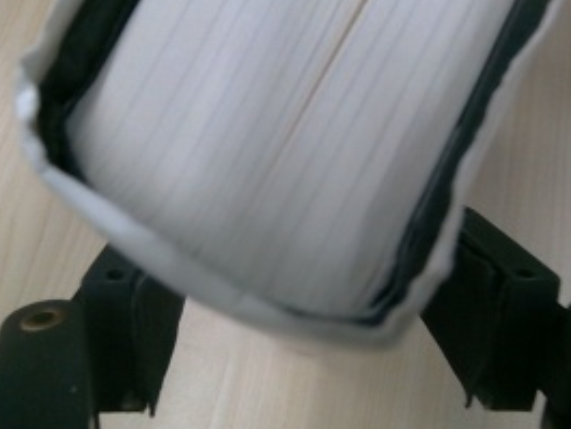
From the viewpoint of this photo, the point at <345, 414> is twenty-three centimetres away.
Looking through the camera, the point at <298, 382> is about twenty-three centimetres away.
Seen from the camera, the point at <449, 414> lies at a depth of twenty-three centimetres.
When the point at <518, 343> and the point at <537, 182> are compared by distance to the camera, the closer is the point at <518, 343>.
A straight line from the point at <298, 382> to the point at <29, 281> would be sixteen centimetres long.
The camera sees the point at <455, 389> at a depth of twenty-three centimetres.
